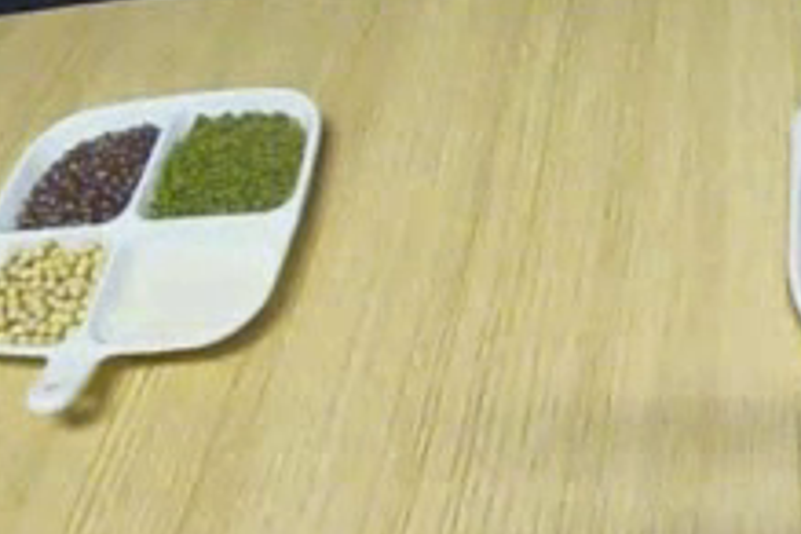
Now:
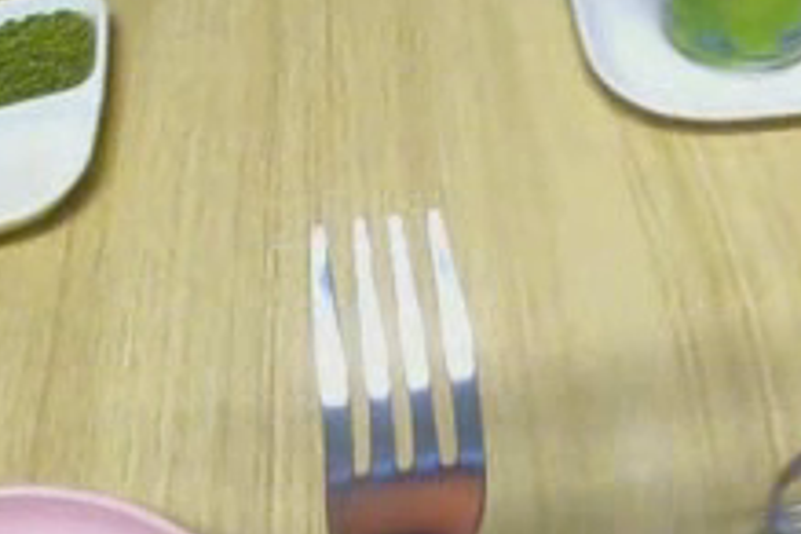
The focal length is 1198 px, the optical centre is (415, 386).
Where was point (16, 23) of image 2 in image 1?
[231, 119]
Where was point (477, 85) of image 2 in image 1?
[678, 277]
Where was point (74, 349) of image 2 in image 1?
[217, 491]
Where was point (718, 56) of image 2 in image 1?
out of view
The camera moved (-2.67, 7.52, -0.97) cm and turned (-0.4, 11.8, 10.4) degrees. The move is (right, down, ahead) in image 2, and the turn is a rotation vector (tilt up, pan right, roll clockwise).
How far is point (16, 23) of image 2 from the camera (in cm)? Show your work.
Same point in image 1: (231, 119)
Lens distortion: too large to triangulate
Depth by eye ≈ 51.1 cm
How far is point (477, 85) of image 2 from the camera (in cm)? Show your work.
Same point in image 1: (678, 277)
Lens distortion: too large to triangulate
Depth by eye ≈ 44.4 cm
